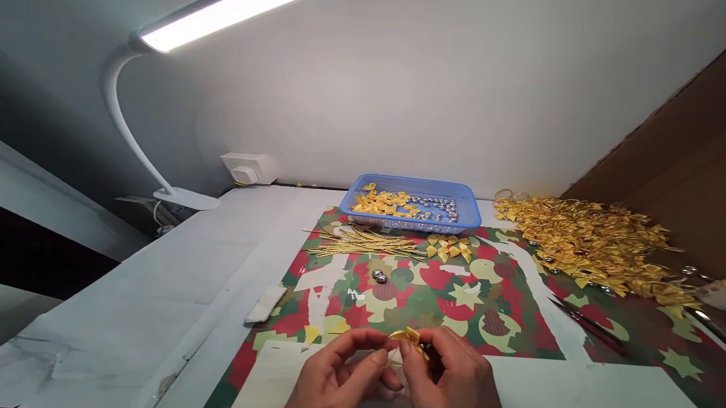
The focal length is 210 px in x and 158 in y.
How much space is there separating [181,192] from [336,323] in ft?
1.621

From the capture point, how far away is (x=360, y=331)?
213 millimetres

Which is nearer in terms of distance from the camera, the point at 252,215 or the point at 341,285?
the point at 341,285

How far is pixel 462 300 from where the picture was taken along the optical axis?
0.279 metres

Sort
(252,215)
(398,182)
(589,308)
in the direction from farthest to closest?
(398,182), (252,215), (589,308)

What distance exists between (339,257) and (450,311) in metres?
0.202

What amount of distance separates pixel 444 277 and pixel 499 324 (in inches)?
4.07

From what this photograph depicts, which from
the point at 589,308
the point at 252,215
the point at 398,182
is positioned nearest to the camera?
the point at 589,308

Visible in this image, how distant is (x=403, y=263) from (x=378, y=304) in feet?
0.306

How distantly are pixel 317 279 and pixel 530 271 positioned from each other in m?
0.358

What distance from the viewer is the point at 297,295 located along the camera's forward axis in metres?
0.303

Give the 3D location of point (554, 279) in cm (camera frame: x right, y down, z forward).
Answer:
(32.2, 16.9, 29.8)

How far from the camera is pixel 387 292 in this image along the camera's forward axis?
29.8cm

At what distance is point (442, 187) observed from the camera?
0.496m

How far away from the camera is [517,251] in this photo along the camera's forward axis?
354 mm

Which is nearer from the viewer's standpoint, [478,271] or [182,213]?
[478,271]

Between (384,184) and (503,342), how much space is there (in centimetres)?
44.2

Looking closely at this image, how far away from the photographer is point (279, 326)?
26.9 centimetres

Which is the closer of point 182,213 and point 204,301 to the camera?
point 204,301

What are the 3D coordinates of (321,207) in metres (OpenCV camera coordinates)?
(-0.091, 0.011, 0.495)

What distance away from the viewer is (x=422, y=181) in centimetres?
50.5

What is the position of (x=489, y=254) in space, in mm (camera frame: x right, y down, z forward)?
(235, 125, 351)

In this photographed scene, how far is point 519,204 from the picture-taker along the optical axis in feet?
1.548
